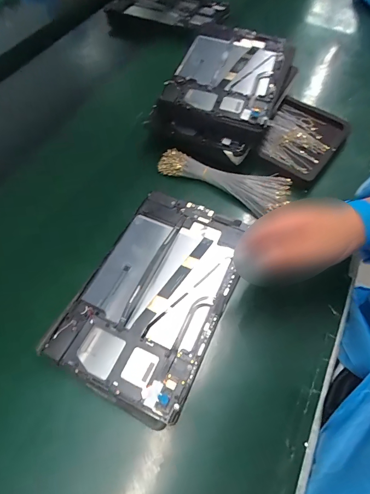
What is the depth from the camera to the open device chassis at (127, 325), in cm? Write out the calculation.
Edges: (217, 214), (100, 395)
True span parallel to the image plane ≈ 24.1 cm
Span in pixels = √((217 − 100)² + (395 − 214)²) = 216 px
Focal length ≈ 320 px
Distance = focal length × true span ÷ span in pixels = 320 × 24.1 ÷ 216 = 35.7 cm
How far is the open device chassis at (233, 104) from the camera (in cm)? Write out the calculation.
Edges: (255, 31), (191, 151)
True span parallel to the image plane ≈ 21.7 cm
Span in pixels = √((255 − 191)² + (151 − 31)²) = 136 px
Distance = focal length × true span ÷ span in pixels = 320 × 21.7 ÷ 136 = 51.1 cm
